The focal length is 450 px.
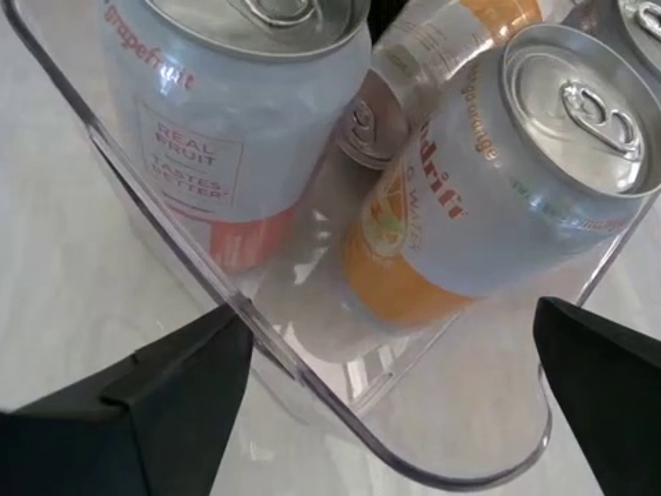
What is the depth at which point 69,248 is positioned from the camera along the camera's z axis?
0.186 metres

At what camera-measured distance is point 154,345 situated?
0.262ft

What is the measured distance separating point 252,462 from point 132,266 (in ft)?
0.305

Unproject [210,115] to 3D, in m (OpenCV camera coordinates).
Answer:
(-0.028, -0.031, 0.106)

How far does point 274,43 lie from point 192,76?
0.065ft

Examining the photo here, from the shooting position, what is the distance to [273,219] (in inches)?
6.41

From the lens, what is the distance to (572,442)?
0.699ft

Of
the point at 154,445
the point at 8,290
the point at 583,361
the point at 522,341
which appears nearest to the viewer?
the point at 154,445

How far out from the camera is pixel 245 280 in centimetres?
20.0

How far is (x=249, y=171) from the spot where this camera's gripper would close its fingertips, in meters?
0.059

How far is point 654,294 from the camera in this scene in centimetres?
26.7

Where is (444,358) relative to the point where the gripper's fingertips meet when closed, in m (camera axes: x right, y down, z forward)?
(0.038, 0.035, 0.104)

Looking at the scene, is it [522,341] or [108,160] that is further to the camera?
[522,341]

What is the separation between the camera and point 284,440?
18.0cm

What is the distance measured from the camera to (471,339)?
0.220 m

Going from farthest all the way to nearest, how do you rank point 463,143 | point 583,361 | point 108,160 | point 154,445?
point 108,160
point 463,143
point 583,361
point 154,445

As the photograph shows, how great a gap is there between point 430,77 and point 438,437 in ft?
0.512

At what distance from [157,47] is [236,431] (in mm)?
140

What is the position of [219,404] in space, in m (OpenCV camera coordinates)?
(-0.021, 0.030, 0.086)

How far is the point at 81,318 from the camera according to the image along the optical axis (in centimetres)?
17.8

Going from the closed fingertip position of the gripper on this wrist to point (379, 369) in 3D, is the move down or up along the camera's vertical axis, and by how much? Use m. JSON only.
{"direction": "down", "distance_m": 0.037}

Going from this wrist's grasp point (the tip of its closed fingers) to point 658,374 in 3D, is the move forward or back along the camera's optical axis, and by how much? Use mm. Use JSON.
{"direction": "back", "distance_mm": 41}

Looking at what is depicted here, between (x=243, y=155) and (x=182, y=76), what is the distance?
25 millimetres

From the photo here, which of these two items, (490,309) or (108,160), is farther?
(490,309)

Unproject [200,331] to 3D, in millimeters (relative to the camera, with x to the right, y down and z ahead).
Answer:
(-24, 16, 86)

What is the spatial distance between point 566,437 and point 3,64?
0.320 metres

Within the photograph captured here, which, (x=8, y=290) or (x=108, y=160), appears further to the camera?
(x=108, y=160)
